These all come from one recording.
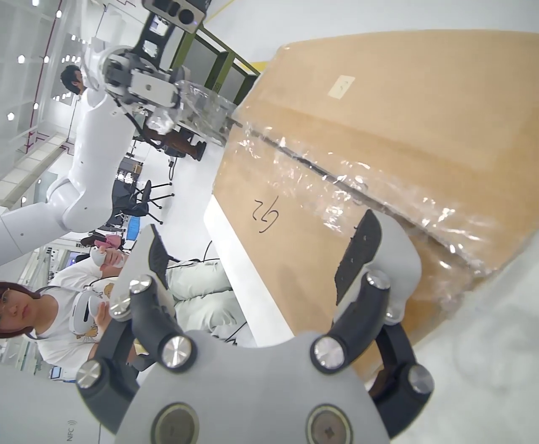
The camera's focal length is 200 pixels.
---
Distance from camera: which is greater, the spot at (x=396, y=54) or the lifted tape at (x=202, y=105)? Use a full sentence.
In terms of distance to the camera, between the spot at (x=396, y=54) and the lifted tape at (x=202, y=105) the larger belongs to the lifted tape at (x=202, y=105).
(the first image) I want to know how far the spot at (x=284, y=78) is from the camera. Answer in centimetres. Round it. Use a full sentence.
The range from the camera to the spot at (x=284, y=78) is 23 centimeters.
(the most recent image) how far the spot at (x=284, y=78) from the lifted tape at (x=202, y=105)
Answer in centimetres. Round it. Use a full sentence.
The straight-line distance between the spot at (x=284, y=78) and the lifted tape at (x=202, y=105) is 11 centimeters.
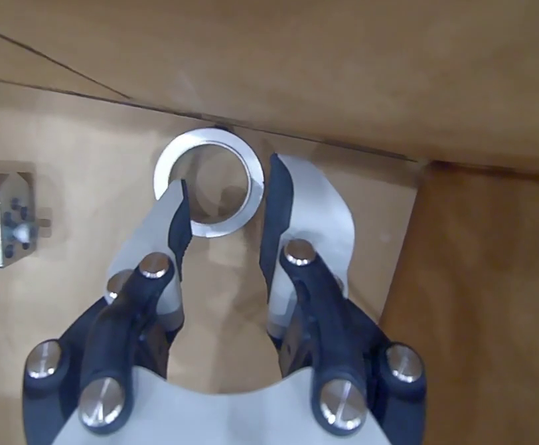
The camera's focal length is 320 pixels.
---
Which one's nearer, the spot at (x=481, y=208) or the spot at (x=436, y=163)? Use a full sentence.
In this photo, of the spot at (x=481, y=208) and the spot at (x=436, y=163), the one closer to the camera is the spot at (x=481, y=208).
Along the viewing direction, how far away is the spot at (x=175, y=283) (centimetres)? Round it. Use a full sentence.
From where the picture was taken, the spot at (x=175, y=283) is about 9 centimeters away.
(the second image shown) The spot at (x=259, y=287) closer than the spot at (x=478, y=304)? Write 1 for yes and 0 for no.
0
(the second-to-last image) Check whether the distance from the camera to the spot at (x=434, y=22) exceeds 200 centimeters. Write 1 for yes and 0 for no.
0
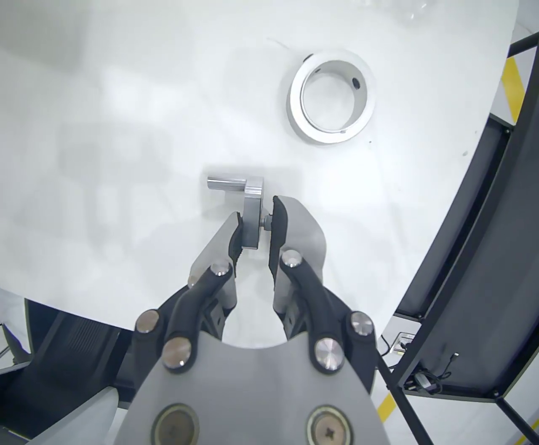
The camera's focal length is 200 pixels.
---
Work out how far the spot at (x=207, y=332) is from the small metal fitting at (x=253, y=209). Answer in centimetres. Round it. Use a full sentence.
The 3D distance between the spot at (x=207, y=332) and the small metal fitting at (x=253, y=209) comes to 7 centimeters.
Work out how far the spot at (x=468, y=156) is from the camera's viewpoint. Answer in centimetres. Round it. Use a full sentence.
The spot at (x=468, y=156) lies at roughly 12 centimeters from the camera.
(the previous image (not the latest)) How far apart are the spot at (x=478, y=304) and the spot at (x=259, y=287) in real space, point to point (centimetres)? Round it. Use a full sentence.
The estimated distance from the spot at (x=259, y=287) to the spot at (x=478, y=304) is 9 centimeters.
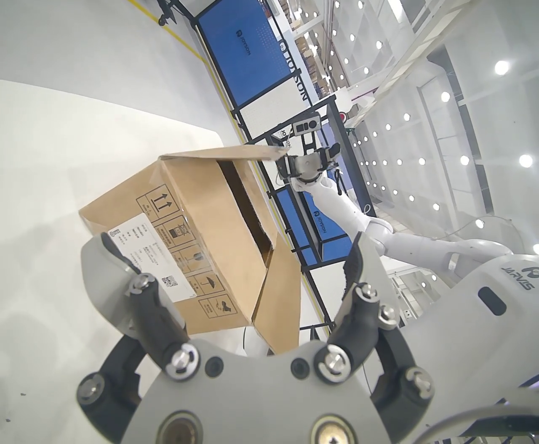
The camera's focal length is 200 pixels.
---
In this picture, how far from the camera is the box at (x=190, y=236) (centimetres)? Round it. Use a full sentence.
The box at (x=190, y=236) lies at roughly 22 centimeters from the camera.
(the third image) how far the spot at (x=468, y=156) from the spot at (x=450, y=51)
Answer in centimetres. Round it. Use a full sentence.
A straight line from the spot at (x=468, y=156) to the spot at (x=450, y=51) would be 7 centimeters long.
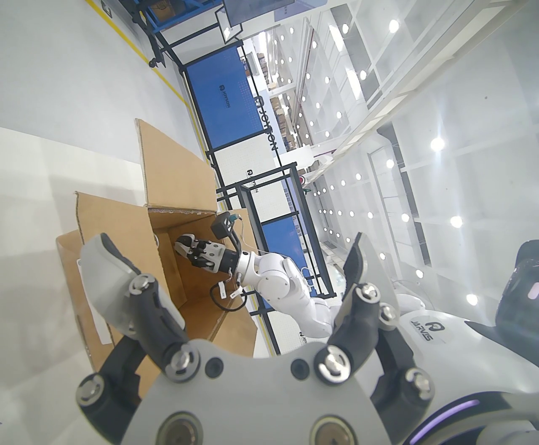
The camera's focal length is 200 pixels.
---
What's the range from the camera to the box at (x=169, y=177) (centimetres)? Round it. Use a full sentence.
In camera coordinates, the box at (x=169, y=177) has a depth of 32 centimeters.
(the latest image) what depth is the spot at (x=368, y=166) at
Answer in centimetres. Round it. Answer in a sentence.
The camera's distance to the spot at (x=368, y=166) comes out to 531 centimeters.
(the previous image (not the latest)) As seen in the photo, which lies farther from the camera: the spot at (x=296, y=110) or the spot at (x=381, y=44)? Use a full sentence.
Of the pair the spot at (x=296, y=110) and the spot at (x=381, y=44), the one farther out is the spot at (x=381, y=44).
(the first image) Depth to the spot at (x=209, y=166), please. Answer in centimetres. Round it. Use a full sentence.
Measured from the camera, the spot at (x=209, y=166) is 247 centimeters away.
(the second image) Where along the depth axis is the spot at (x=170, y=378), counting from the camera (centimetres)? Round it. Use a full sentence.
In camera coordinates, the spot at (x=170, y=378) has a depth of 18 centimeters.
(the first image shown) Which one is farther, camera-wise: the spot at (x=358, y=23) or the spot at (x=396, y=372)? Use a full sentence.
Measured from the camera, the farther of the spot at (x=358, y=23) and the spot at (x=396, y=372) is the spot at (x=358, y=23).
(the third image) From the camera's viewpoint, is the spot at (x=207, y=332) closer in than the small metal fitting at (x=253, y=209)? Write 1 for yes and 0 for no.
1
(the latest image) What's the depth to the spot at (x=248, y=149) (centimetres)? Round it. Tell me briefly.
The depth of the spot at (x=248, y=149) is 324 centimeters.
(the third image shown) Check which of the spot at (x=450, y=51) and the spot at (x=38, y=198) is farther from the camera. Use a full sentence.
Checking the spot at (x=450, y=51) against the spot at (x=38, y=198), the farther from the camera turns out to be the spot at (x=38, y=198).
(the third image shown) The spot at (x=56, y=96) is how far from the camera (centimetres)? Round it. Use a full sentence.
The spot at (x=56, y=96) appears at a camera distance of 12 centimeters.
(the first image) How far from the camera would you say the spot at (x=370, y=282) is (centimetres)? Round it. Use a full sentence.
The z-distance from the camera to the spot at (x=370, y=282) is 7 centimeters.
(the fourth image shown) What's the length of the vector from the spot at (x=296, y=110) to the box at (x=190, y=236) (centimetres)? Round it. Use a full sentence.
The distance from the spot at (x=296, y=110) to the box at (x=190, y=236) is 317 centimeters.
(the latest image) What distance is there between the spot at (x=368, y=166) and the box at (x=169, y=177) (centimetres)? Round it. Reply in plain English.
Straight-line distance, the spot at (x=368, y=166) to the box at (x=169, y=177): 606 centimeters.
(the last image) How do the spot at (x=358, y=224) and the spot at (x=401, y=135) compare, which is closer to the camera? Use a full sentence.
Of the spot at (x=358, y=224) and the spot at (x=401, y=135), the lower depth value goes to the spot at (x=401, y=135).
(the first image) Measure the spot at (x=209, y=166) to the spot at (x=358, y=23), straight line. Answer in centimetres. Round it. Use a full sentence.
Measured in 3D, the distance from the spot at (x=209, y=166) to the spot at (x=358, y=23) is 193 centimeters.
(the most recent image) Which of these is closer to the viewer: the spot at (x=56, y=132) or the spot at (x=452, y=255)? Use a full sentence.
In the depth comparison of the spot at (x=56, y=132) and the spot at (x=452, y=255), the closer one is the spot at (x=56, y=132).
